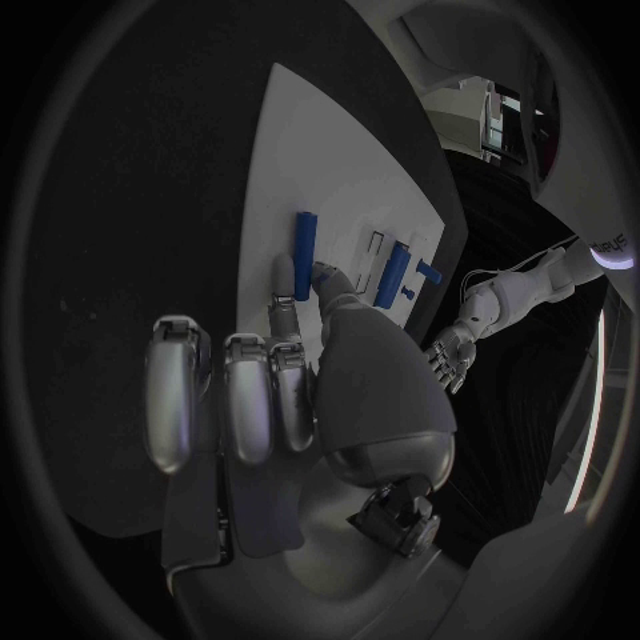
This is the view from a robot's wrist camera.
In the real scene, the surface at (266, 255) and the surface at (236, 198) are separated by 3.6 centimetres, point to point.
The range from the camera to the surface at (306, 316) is 16.8 centimetres.
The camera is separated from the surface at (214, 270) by 9.9 centimetres.
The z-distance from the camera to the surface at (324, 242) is 14.1 centimetres.
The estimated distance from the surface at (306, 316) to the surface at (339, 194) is 9.1 centimetres.
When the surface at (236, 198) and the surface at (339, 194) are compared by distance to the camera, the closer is the surface at (236, 198).
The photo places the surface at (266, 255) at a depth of 11.4 centimetres.
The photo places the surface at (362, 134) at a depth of 11.5 centimetres.
